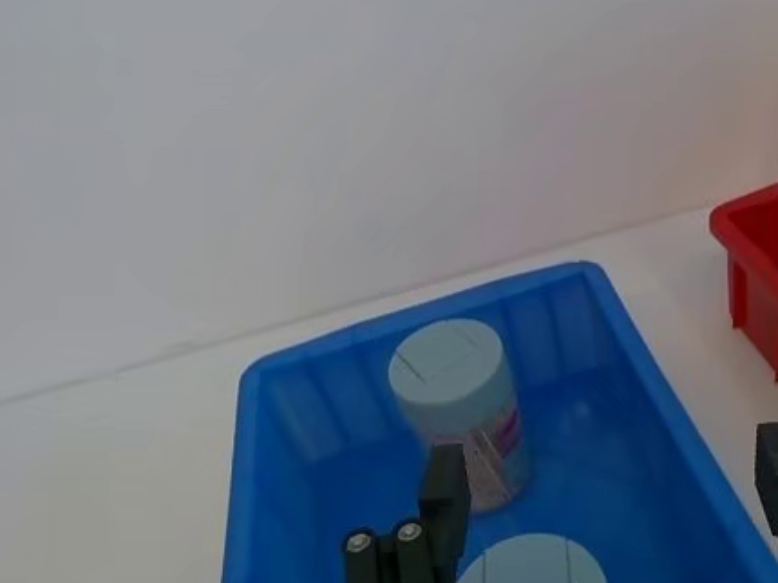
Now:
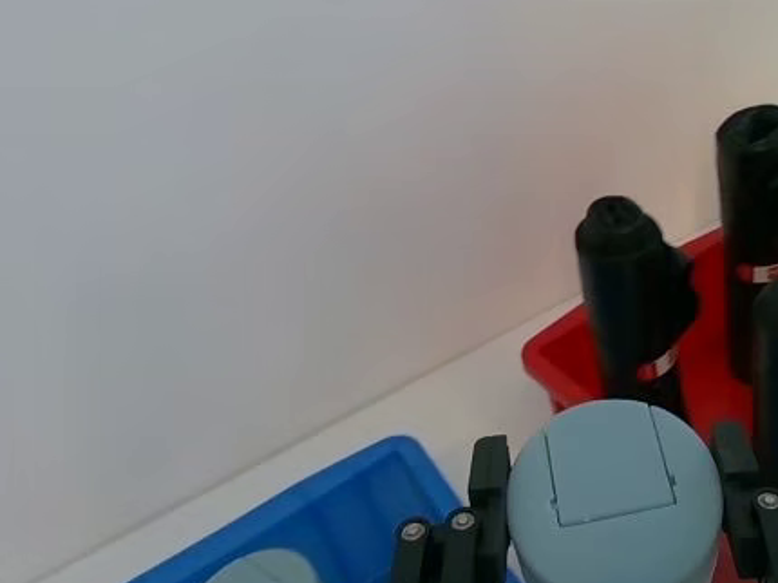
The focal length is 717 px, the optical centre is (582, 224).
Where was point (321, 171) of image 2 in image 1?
[554, 15]
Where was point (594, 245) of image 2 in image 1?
out of view
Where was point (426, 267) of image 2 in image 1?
[631, 127]
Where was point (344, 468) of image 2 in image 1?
[536, 276]
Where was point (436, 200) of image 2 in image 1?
[653, 63]
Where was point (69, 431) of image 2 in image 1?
[322, 207]
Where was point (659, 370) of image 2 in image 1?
out of view
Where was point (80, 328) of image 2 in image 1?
[342, 120]
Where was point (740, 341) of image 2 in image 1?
out of view
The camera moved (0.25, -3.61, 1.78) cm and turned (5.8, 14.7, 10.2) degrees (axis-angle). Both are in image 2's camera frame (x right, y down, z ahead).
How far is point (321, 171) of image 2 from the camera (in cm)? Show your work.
Same point in image 1: (554, 15)
Lens distortion: small
Corrected for the turn = (554, 15) rotated by (-5.8, -14.7, -10.2) degrees = (336, 108)
Shift in y = 108 - 171 = -63 px
Pixels from centre = 108 - 224 = -116 px
Depth = (focal length * move down - pixels from centre * move ahead) / shift = (717 * (-3.61) - (-116) * 1.78) / (-63) = (-2588.37 - (-206.48)) / (-63) = -2381.89 / (-63) = 37.8 cm
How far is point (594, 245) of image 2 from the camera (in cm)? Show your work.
Same point in image 1: out of view, so can't triangulate
Estimated depth ~ 28.7 cm
